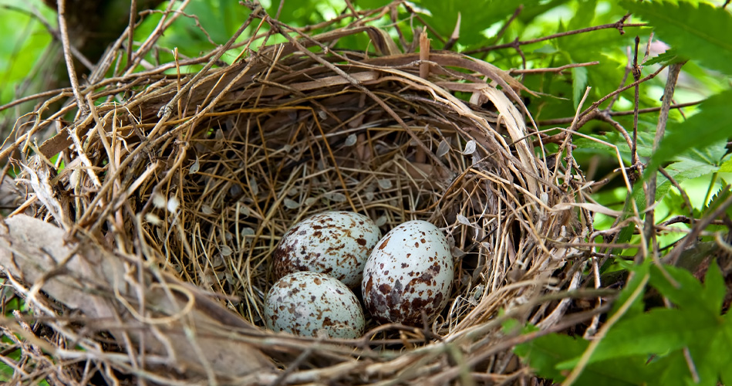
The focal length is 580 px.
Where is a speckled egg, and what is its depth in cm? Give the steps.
Pixel: (328, 246)
Edge pixels: (273, 255), (380, 236)
Span in pixels = sqrt((380 - 273)^2 + (255 - 236)^2) = 109 px
Physical span: about 2.4 cm
Distance from the camera = focal length * physical span / span in pixels = 580 * 2.4 / 109 = 12.8 cm
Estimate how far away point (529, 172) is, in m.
0.101
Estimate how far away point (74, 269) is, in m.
0.081
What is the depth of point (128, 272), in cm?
7.8
